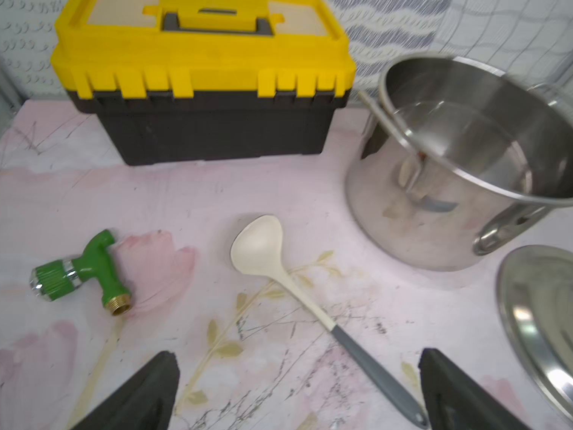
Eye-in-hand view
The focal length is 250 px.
### How much further along its pointing direction must the tool tip go to reach the level of the spoon at (x=348, y=347) in cm?
14.2 centimeters

### can u tell if the spoon at (x=348, y=347) is left or right of gripper
right

